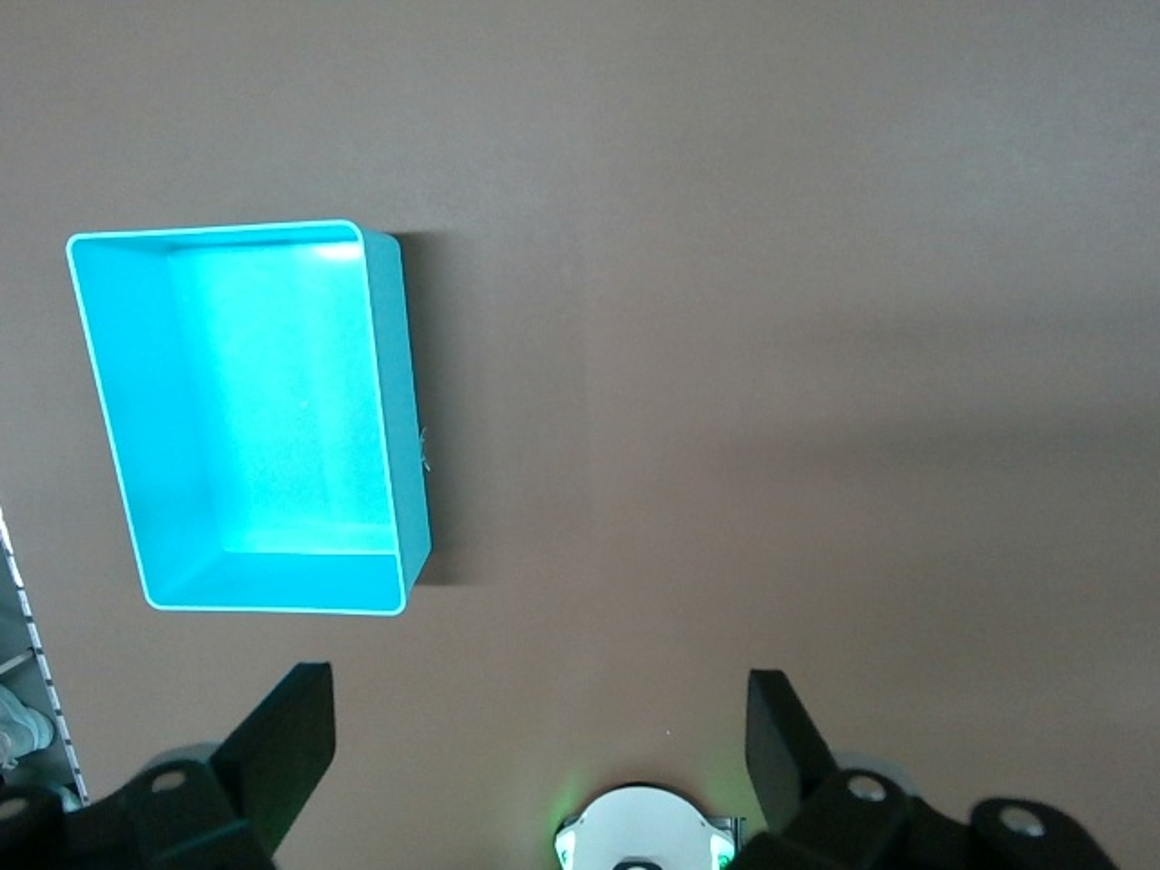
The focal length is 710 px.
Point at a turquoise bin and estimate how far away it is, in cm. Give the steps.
Position in the image: (251, 345)
Opposite edges: (109, 438), (414, 404)
Apparent size = sqrt((414 - 109)^2 + (438 - 404)^2) = 307 px
Physical size ≈ 25.4 cm
Distance from the camera = focal length * physical size / apparent size = 710 * 25.4 / 307 = 58.7 cm
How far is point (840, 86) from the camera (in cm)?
54.3
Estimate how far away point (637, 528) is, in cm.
65.6
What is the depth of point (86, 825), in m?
0.101
